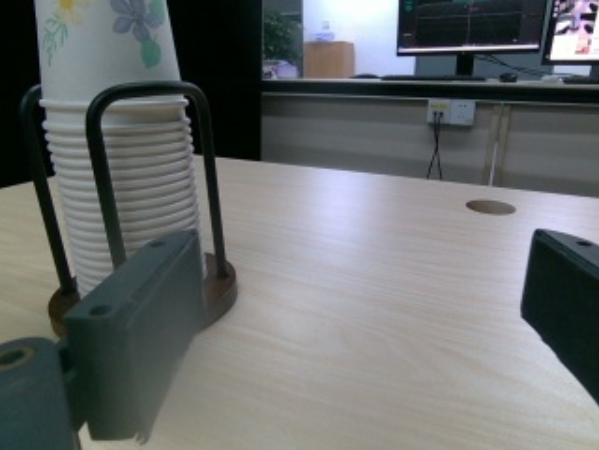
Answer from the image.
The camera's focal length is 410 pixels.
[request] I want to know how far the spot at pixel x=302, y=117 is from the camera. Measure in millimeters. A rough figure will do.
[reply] 1737 mm.
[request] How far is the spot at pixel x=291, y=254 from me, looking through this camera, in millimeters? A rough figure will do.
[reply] 320 mm.
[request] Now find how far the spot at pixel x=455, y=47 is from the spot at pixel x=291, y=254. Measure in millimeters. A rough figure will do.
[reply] 1708 mm.
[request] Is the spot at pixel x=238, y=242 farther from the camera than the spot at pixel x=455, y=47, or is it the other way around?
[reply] The spot at pixel x=455, y=47.
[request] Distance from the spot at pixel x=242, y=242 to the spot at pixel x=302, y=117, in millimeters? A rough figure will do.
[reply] 1473 mm.
